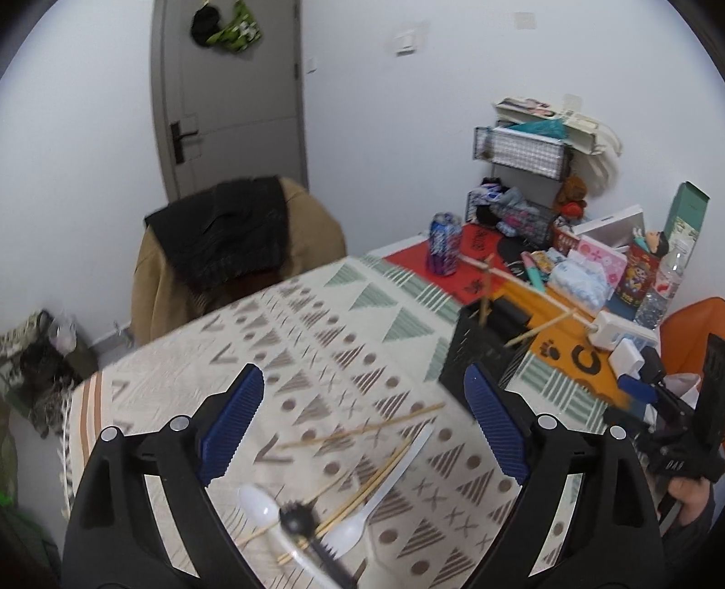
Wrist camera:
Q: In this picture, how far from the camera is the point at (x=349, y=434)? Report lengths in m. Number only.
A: 0.279
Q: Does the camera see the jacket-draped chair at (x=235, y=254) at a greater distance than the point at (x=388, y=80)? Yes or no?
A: No.
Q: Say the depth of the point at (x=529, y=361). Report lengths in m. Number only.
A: 0.345
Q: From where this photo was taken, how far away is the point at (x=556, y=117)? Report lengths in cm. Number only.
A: 44.8
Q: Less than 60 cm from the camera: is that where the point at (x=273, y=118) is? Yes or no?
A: No.
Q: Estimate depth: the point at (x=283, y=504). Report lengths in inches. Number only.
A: 8.3
